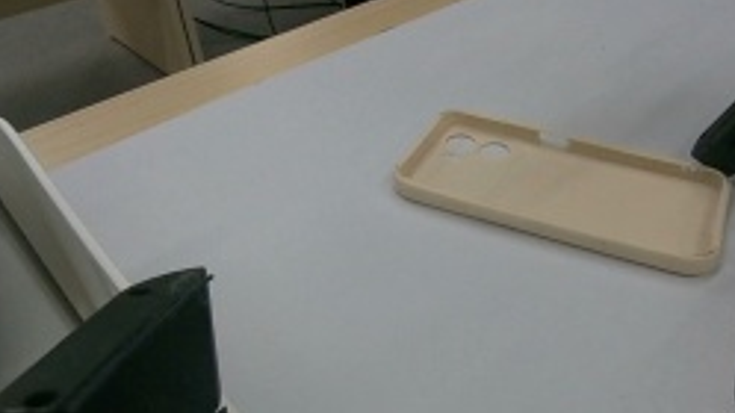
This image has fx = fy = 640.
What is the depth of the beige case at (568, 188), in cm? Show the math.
True span: about 17.0 cm
Edge pixels: (414, 150), (723, 227)
Span in the image = sqrt((723 - 414)^2 + (227 - 150)^2) = 318 px
Distance = focal length * true span / span in the image = 640 * 17.0 / 318 = 34.2 cm
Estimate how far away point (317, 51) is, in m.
0.521
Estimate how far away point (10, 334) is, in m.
0.230
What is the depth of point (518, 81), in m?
0.441
